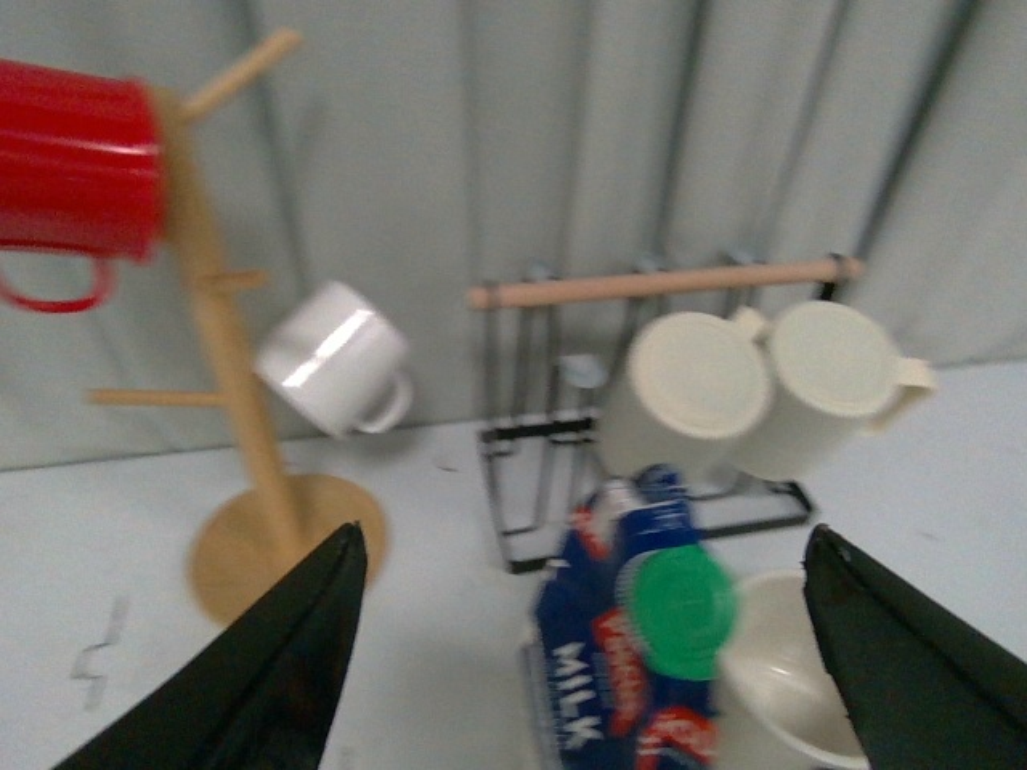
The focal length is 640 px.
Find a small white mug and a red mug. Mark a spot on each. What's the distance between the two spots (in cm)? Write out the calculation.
Small white mug: at (332, 363), depth: about 33.9 cm
Red mug: at (73, 159), depth: about 21.2 cm
Offset across the image: about 8.1 cm
Depth offset = 33.9 - 21.2 = 12.7 cm
Distance = sqrt(offset across the image^2 + depth offset^2) = sqrt(8.1^2 + 12.7^2) = 15.1 cm
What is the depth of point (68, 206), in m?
0.217
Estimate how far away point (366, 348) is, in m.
0.346
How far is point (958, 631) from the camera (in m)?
0.075
